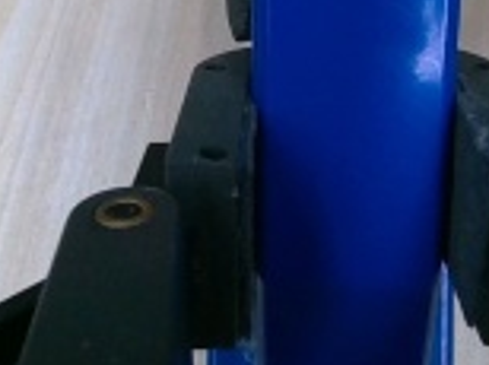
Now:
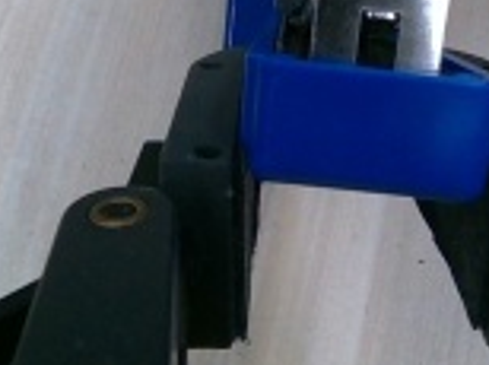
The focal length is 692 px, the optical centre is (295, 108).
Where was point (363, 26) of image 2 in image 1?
moved
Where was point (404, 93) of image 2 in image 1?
moved
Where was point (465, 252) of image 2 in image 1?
on the gripper
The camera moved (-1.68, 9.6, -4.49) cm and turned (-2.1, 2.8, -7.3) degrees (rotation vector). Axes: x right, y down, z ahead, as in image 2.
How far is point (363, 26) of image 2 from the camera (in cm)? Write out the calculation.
Match in image 1: it moved, so can't triangulate
Estimated depth: about 8.2 cm
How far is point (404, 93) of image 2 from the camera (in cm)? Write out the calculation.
Match in image 1: it moved, so can't triangulate
Estimated depth: about 7.6 cm
